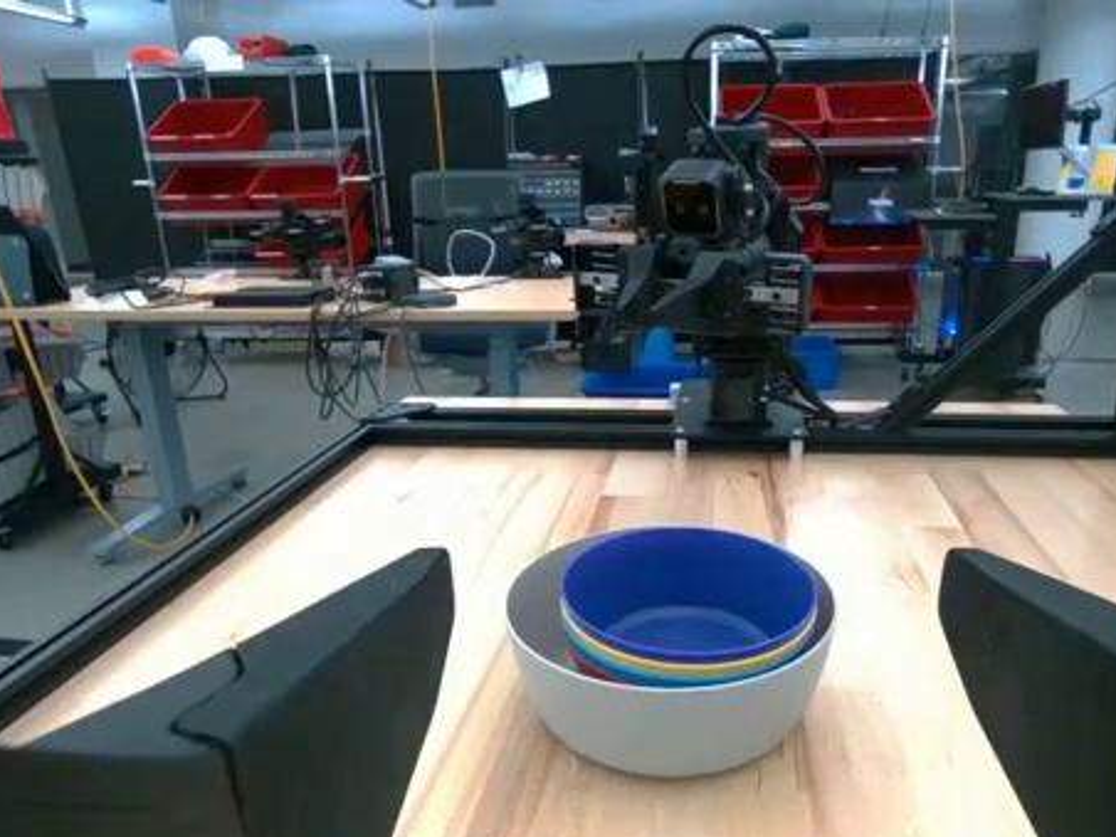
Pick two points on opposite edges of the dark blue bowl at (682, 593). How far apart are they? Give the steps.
True size ≈ 12.4 cm
Opposite edges: (564, 593), (816, 593)
Size in the image = 816 - 564 = 252 px
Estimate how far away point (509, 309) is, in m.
2.183
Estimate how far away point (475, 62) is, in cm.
409.4
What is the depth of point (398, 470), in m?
0.742
